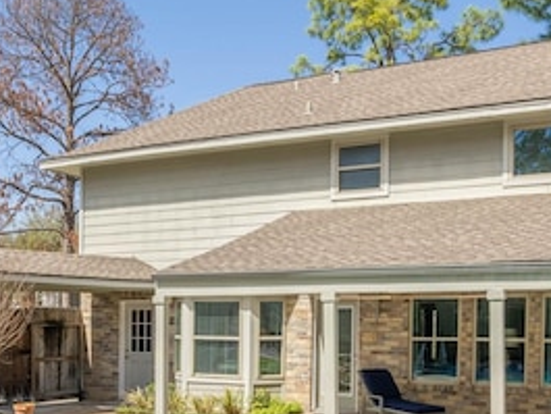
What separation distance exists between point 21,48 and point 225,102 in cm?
1397

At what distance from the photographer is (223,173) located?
14.7 metres

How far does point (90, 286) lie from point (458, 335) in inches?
279

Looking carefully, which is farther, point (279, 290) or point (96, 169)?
point (96, 169)

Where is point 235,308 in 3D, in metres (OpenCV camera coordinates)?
(-0.82, 2.07, 13.68)

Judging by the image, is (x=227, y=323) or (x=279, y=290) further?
(x=227, y=323)

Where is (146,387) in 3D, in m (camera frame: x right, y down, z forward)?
(-2.75, 3.84, 14.06)

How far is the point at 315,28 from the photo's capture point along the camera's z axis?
28437mm

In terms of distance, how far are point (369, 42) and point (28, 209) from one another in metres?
15.3

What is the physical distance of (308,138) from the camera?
13.7 meters

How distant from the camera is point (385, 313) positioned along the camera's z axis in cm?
1330

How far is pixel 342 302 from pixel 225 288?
409cm

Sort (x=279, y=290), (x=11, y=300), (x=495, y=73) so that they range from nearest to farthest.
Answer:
(x=279, y=290)
(x=11, y=300)
(x=495, y=73)

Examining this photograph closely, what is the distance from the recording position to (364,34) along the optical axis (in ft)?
90.5

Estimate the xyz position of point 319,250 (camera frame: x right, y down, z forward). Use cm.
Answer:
(64, 69, 1068)

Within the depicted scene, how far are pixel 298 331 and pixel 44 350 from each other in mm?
5857

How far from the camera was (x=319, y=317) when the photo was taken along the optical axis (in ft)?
44.2

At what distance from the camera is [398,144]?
44.4ft

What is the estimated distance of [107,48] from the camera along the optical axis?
28088mm

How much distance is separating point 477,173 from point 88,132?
1870 centimetres

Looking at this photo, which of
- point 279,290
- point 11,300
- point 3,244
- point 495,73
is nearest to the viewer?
point 279,290

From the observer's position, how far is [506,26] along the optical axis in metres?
26.4
